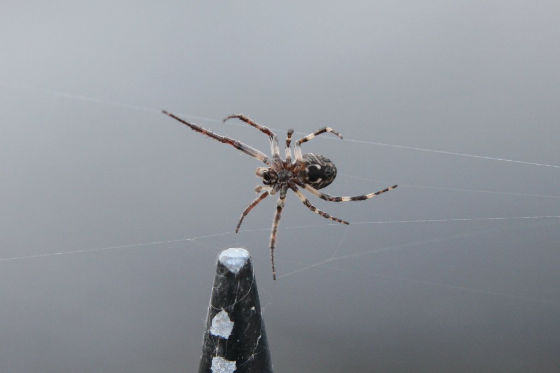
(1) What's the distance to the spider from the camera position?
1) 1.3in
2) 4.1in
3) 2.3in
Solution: 3)
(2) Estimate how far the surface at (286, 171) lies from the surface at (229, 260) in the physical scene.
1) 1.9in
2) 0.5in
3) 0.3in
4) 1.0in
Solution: 4)
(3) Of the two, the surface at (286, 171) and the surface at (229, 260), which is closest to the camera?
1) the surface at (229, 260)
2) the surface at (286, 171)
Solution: 1)
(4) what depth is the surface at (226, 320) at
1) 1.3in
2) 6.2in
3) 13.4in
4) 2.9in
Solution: 1)
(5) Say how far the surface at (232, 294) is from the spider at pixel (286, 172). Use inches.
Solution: 1.0in.
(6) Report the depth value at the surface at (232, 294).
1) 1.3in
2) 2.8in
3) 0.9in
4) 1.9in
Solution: 1)
